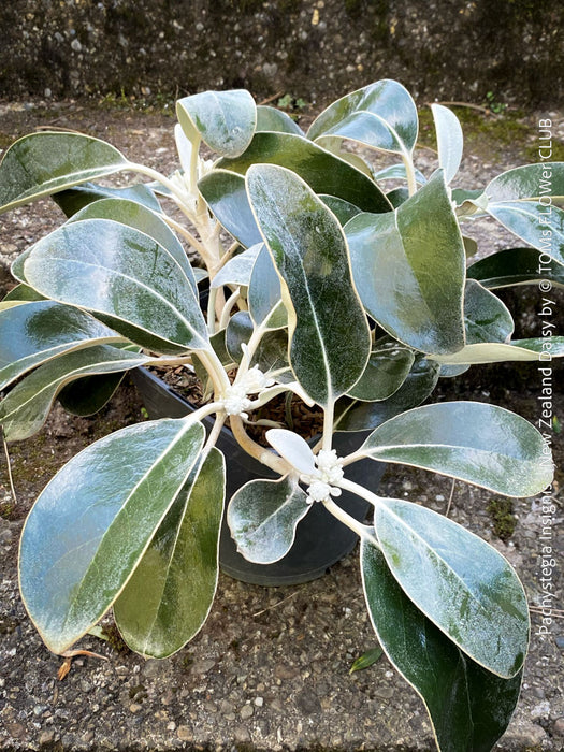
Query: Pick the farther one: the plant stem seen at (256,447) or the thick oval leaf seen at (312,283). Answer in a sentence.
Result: The plant stem, it's more distant.
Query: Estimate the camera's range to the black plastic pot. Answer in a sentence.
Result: I'd estimate 60.0 centimeters.
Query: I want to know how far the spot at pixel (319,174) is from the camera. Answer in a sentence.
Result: It's 55.9 centimeters away.
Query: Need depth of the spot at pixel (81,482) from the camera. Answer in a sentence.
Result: It's roughly 46.0 centimeters from the lens.
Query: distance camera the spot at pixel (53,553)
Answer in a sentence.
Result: I'd estimate 44.2 centimeters.
